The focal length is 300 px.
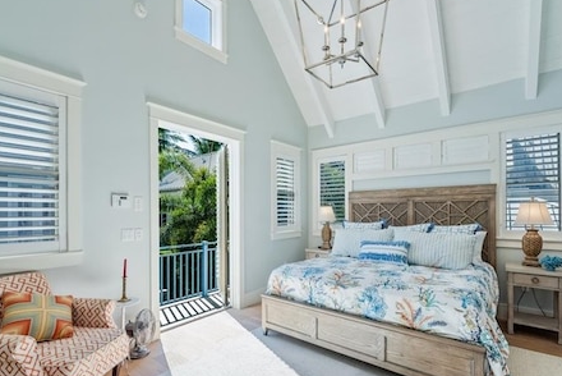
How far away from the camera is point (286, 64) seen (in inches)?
203

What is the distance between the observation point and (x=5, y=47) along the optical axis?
2.43 m

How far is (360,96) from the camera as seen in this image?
496 centimetres

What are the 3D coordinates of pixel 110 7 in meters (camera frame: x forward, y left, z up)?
(3.09, 1.64, 1.72)

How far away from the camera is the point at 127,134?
3140mm

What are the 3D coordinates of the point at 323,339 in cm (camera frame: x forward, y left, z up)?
(277, -41, -146)

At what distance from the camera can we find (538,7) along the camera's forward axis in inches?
129

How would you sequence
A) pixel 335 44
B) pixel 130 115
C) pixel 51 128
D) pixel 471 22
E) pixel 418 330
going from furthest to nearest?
pixel 335 44, pixel 471 22, pixel 130 115, pixel 51 128, pixel 418 330

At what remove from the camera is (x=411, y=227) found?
3939mm

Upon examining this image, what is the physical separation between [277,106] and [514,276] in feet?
12.9

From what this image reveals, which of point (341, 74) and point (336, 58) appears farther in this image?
point (341, 74)

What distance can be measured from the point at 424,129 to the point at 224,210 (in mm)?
3205

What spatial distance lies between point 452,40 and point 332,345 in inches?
154

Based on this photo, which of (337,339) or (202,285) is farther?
(202,285)

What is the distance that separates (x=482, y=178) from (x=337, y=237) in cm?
206

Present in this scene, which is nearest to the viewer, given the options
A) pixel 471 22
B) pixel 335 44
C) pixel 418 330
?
pixel 418 330

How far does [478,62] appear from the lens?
399cm

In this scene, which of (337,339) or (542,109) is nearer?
(337,339)

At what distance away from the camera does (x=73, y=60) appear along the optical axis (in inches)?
110

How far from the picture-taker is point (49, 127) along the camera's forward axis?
104 inches

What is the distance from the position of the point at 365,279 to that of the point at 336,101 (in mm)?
3369

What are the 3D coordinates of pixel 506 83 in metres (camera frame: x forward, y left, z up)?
(3.95, -2.87, 1.30)

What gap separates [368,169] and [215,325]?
331cm
